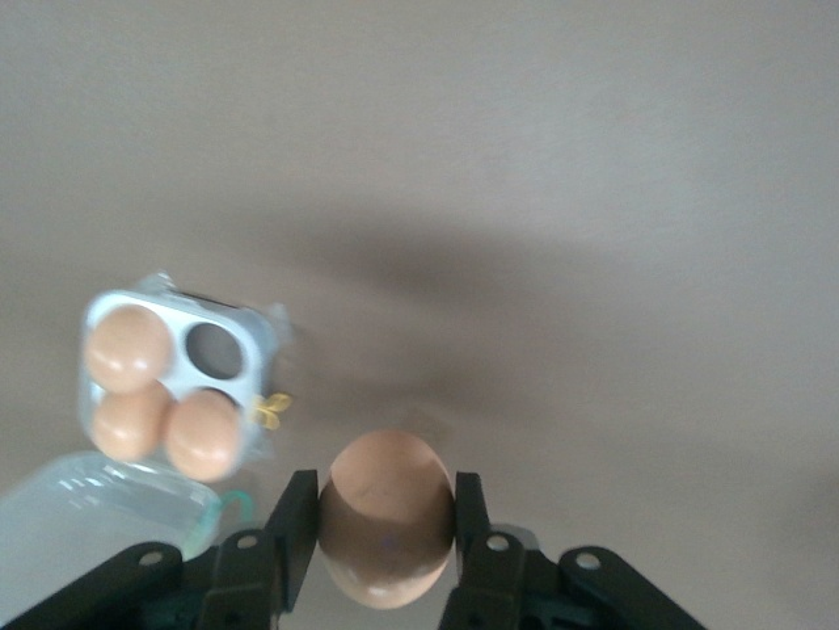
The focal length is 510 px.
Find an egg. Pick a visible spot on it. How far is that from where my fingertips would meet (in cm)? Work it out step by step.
Where the fingertips would meet: pixel (389, 502), depth ≈ 16.4 cm
Egg: pixel (129, 344), depth ≈ 27.0 cm
Forward = object depth − fingertip depth = 27.0 − 16.4 = 10.6 cm
Right of the fingertips ≈ -14.7 cm
Down from the fingertips ≈ -4.5 cm
Distance = √(forward² + right² + down²) = √(10.6² + (-14.7)² + (-4.5)²) = 18.7 cm
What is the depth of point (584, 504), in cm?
30.5
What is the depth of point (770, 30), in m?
0.24
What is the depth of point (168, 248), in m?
0.31
